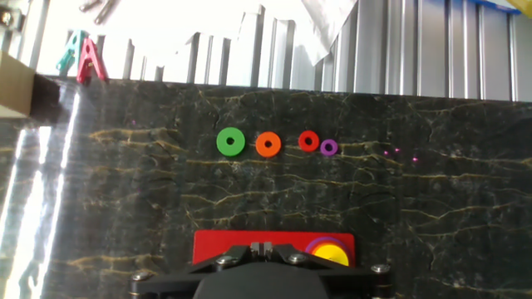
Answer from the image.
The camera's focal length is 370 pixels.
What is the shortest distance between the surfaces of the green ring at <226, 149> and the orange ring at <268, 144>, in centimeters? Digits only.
1.2
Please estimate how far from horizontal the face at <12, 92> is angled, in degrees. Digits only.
90
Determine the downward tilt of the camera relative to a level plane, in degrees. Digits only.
80
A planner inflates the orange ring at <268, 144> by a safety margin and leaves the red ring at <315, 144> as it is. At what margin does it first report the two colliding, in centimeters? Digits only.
2.0
